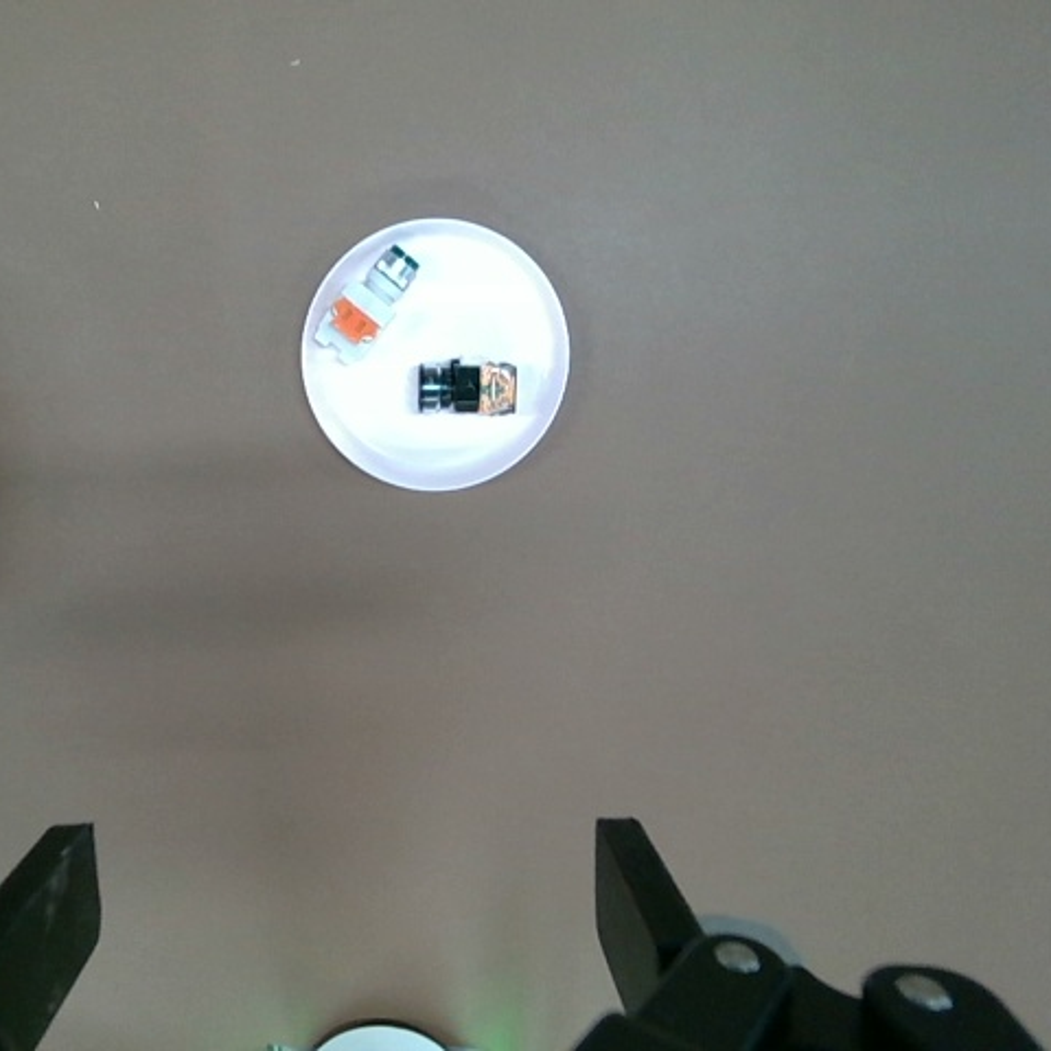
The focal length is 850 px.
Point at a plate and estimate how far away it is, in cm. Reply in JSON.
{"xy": [430, 454], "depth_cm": 61.0}
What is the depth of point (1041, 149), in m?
0.550
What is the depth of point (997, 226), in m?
0.561
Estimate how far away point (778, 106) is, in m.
0.553
